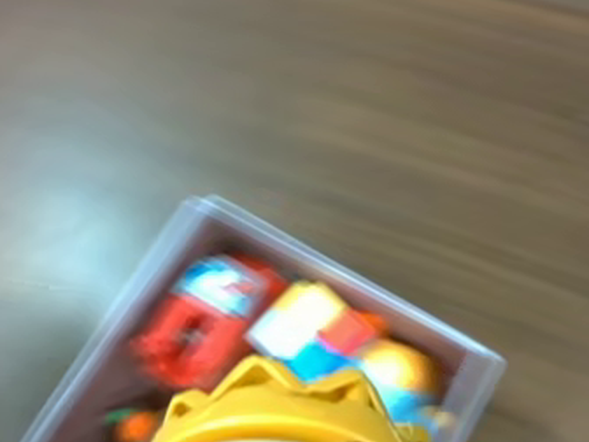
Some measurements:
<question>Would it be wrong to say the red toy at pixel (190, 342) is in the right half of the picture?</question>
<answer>yes</answer>
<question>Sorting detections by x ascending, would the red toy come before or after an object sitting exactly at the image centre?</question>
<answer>before</answer>
